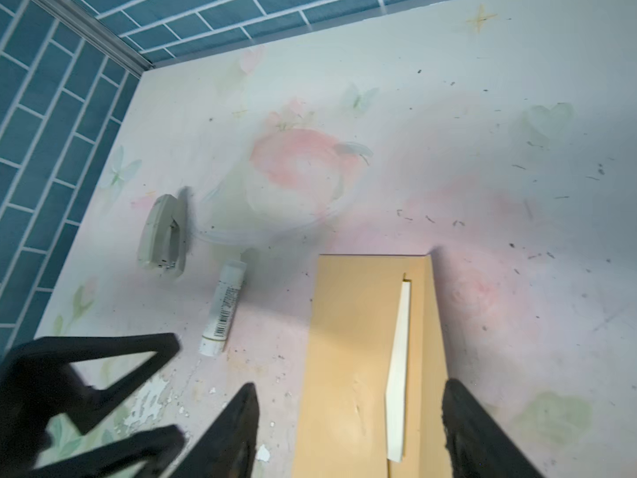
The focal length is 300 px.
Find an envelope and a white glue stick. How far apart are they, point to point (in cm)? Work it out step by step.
Envelope: pixel (351, 361), depth ~ 27.0 cm
White glue stick: pixel (220, 311), depth ~ 32.3 cm
Gap in the image plane ~ 14.4 cm
Depth gap = 32.3 - 27.0 = 5.3 cm
Total distance = sqrt(gap in the image plane**2 + depth gap**2) = sqrt(14.4**2 + 5.3**2) = 15.3 cm
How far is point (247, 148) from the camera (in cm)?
41.6
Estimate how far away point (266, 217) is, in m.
0.365
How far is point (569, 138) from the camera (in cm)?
24.9
